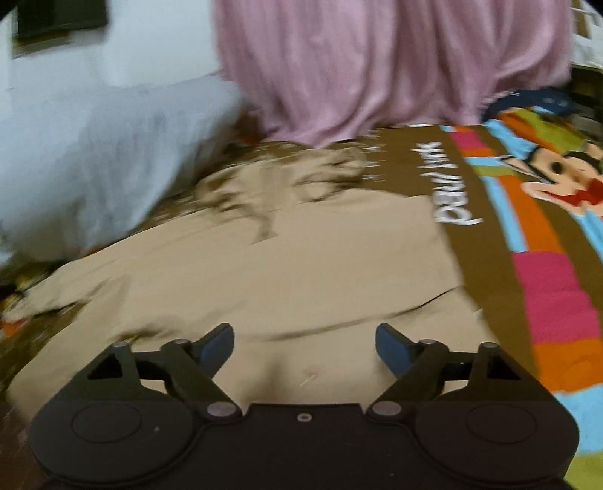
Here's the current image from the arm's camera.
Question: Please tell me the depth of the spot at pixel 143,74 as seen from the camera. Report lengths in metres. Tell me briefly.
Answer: Depth: 1.195 m.

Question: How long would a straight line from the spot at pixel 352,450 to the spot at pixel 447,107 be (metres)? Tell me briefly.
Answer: 1.279 m or so.

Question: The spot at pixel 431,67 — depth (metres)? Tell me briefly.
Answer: Close to 0.841 m.

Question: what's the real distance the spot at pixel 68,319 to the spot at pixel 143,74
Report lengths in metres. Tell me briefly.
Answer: My estimate is 1.546 m.

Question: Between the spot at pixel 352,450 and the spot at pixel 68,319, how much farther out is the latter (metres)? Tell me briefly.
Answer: It's 0.333 m deeper.

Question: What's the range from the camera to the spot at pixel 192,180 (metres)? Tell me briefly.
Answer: Around 0.766 m.

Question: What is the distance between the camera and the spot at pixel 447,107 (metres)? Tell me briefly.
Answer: Around 0.951 m.

